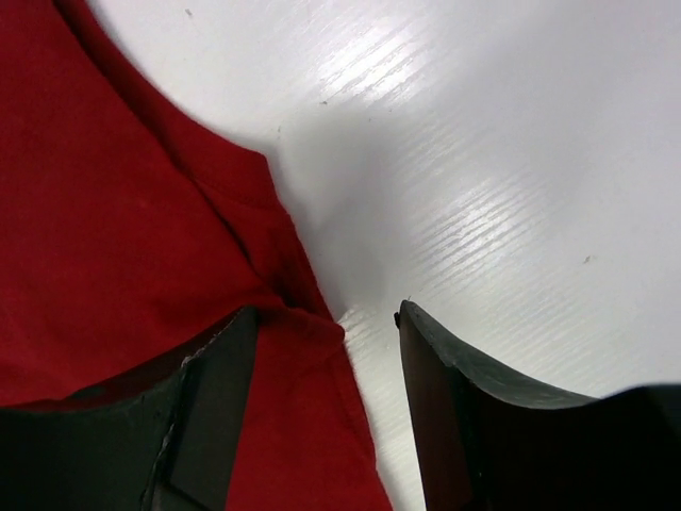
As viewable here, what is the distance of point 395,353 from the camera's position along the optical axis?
18.0 cm

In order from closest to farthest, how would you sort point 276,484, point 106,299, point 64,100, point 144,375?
point 144,375 < point 64,100 < point 106,299 < point 276,484

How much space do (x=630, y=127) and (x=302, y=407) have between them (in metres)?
0.17

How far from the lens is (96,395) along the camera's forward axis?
0.07m

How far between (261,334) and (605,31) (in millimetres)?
168

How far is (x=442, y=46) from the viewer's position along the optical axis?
5.79 inches

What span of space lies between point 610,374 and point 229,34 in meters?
0.21

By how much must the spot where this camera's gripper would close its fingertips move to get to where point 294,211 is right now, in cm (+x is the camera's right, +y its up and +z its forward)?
(-1.3, 3.7, 1.4)

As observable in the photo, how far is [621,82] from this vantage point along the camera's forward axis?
0.492 feet

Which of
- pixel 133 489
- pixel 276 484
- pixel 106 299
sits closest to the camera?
pixel 133 489

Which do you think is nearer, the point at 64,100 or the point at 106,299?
the point at 64,100

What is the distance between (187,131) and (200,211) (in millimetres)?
29

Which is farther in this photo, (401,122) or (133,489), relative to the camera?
(401,122)

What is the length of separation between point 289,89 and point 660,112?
0.446 feet

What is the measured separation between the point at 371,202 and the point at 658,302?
0.417 feet

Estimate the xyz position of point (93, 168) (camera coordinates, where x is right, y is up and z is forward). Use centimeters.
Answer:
(-9.0, 3.2, 15.0)

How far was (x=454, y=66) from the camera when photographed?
0.15 meters

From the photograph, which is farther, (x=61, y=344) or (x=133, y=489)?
(x=61, y=344)

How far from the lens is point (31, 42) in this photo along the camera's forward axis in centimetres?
14.0

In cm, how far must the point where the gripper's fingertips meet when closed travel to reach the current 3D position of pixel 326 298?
2.4

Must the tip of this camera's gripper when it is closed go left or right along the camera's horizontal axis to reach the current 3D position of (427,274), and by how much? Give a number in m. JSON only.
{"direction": "right", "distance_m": 0.039}

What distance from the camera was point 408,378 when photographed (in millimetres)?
136

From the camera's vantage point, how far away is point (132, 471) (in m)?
0.06

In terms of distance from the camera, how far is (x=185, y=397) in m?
0.08

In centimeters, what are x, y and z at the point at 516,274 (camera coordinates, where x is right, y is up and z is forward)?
(7.0, -0.6, 17.0)

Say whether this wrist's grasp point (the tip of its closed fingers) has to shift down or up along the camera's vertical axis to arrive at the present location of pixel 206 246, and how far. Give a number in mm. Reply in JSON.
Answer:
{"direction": "up", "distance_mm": 24}

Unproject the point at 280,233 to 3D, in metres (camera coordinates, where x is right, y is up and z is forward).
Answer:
(-0.023, 0.009, 0.157)
